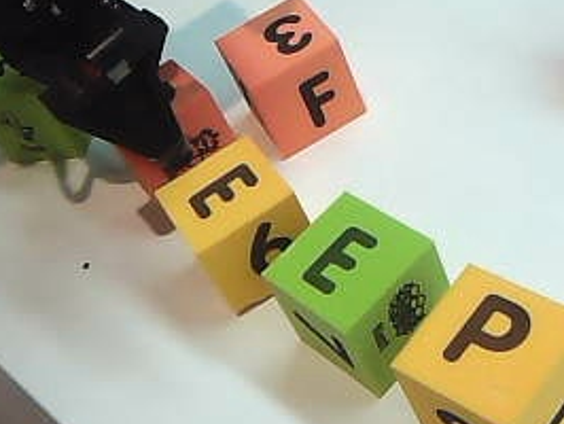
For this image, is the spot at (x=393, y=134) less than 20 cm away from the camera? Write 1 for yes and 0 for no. 0
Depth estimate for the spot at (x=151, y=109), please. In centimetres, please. 44.5 cm
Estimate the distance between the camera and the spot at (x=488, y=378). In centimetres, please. 31.8 cm
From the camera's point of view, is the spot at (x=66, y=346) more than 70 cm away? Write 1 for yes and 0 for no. 0
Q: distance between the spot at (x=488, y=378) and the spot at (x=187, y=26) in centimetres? 36.2 cm
